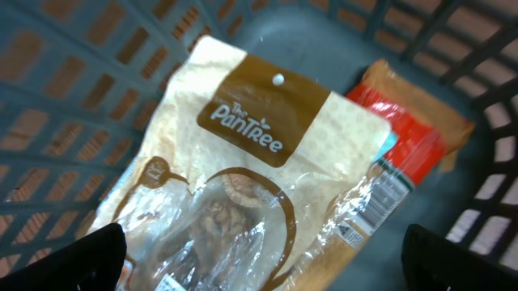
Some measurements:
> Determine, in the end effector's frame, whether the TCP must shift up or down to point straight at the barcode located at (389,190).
down
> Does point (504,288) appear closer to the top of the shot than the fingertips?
no
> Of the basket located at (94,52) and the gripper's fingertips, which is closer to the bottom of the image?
the gripper's fingertips
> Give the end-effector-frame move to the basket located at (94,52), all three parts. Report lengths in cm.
9.3 centimetres left; 5.5 centimetres up; 8.4 centimetres forward
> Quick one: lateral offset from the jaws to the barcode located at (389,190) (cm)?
9.6 centimetres right
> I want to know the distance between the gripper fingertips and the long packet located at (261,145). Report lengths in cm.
8.4 centimetres
